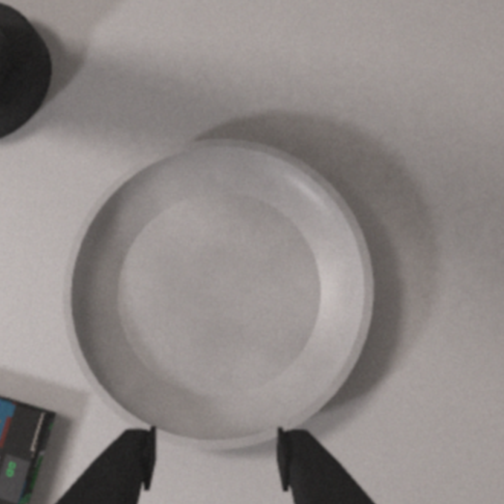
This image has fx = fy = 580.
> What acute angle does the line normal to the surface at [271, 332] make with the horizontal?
90 degrees
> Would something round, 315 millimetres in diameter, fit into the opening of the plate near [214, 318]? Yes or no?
no
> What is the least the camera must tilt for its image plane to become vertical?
76 degrees
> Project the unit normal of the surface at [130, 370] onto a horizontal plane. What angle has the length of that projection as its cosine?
64 degrees
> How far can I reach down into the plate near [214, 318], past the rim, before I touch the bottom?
16 millimetres
